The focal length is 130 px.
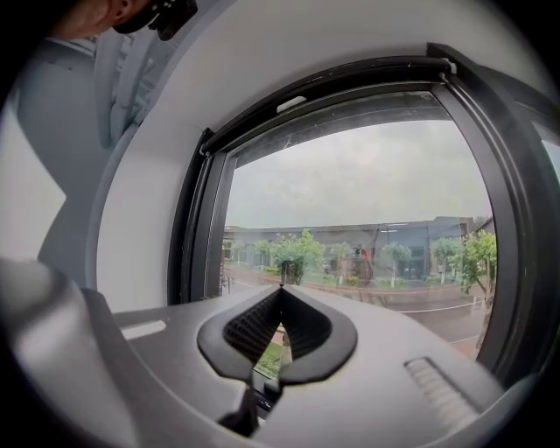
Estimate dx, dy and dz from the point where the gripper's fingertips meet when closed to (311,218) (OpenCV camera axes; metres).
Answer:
(0.069, -0.060, 0.185)

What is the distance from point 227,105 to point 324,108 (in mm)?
356

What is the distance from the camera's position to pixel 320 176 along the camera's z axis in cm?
29.6

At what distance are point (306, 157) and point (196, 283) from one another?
53.3 centimetres

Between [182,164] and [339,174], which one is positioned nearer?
[339,174]

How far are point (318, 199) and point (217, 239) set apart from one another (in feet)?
1.252

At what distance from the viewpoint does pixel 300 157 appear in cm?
33.5

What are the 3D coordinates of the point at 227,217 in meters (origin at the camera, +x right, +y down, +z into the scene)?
(-0.198, -0.014, 0.449)

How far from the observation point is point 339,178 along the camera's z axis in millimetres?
271

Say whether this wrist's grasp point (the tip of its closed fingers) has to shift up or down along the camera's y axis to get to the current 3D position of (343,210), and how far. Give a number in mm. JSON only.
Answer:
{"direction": "up", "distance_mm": 76}

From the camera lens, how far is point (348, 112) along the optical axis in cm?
27.0

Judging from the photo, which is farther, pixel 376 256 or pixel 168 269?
pixel 168 269

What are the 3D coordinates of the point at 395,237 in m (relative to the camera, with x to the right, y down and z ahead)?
(0.203, 0.029, 0.195)

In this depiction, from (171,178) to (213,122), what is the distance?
302mm

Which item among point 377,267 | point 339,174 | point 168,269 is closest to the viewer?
point 377,267

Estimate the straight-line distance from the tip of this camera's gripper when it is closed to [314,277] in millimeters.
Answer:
188

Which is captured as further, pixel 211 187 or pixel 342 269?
pixel 211 187

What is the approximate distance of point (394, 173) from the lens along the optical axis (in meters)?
0.208

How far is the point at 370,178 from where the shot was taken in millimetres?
234

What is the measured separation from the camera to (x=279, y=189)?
354 mm

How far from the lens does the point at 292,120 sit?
361 mm

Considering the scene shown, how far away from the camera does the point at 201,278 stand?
1.323 feet

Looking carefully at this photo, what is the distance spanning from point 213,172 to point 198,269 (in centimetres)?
37.0

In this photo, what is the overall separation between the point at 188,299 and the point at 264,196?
1.425 feet

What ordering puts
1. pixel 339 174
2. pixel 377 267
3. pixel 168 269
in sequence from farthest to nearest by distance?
pixel 168 269, pixel 339 174, pixel 377 267

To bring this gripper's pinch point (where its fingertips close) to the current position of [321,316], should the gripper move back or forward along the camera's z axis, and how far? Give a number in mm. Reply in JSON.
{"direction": "back", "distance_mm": 44}

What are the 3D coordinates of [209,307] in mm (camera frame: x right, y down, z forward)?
(-43, 51, 63)
